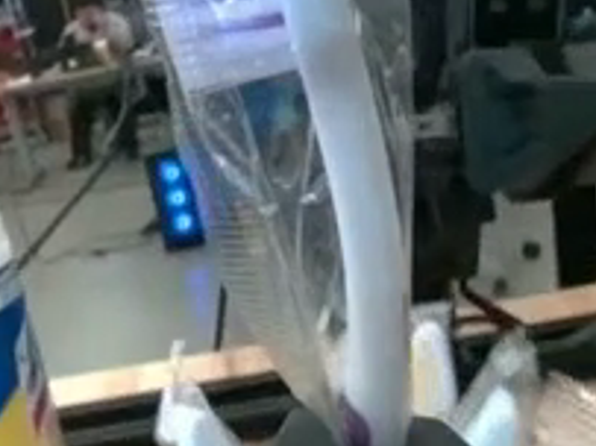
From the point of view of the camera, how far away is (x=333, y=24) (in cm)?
9.9

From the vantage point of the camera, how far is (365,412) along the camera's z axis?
3.89 inches

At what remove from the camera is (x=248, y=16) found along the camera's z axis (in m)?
0.103

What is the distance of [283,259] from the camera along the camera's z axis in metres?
0.109

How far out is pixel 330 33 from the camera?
0.099 meters

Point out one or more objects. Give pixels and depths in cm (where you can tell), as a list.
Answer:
- white handle (374, 327): 9.9 cm
- clear wrapper (312, 165)

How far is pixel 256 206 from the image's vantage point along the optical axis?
0.109 metres

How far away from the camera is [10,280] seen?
57.9cm
